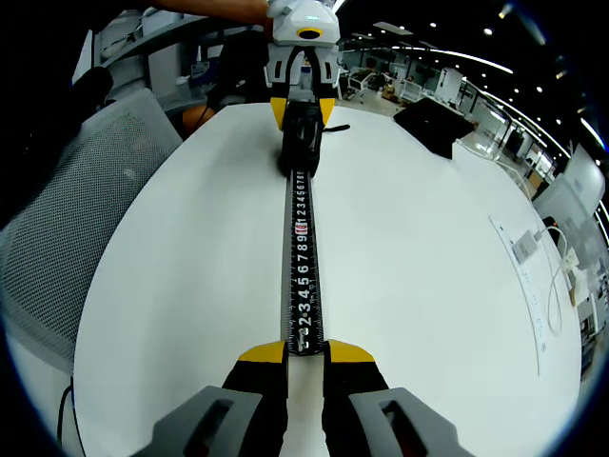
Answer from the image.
measured depth of the spot at pixel column 440, row 291 (inches): 6
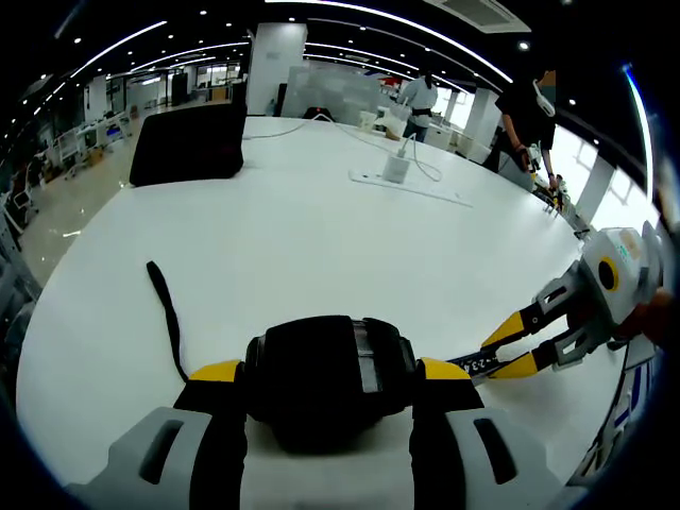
measured depth of the spot at pixel column 476, row 142 (inches): 165
